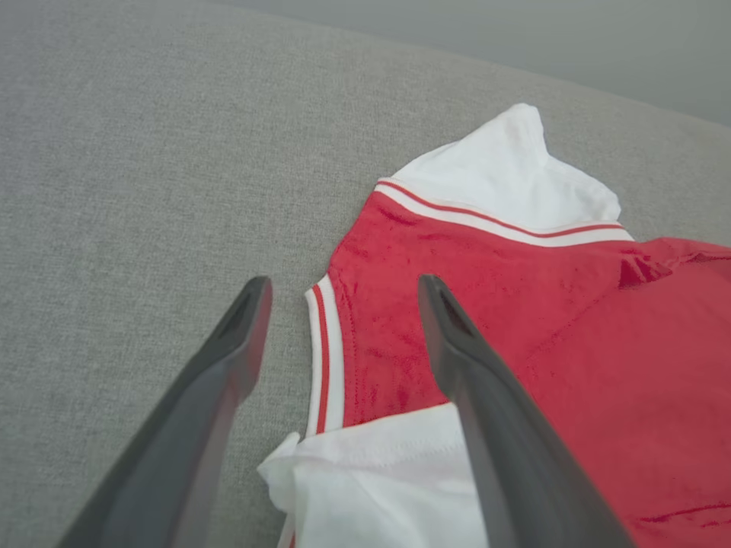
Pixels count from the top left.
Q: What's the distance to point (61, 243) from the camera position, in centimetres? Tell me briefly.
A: Close to 17 cm.
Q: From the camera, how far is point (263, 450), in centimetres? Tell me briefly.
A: The depth is 16 cm.
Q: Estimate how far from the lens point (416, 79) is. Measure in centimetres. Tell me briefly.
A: Its depth is about 31 cm.
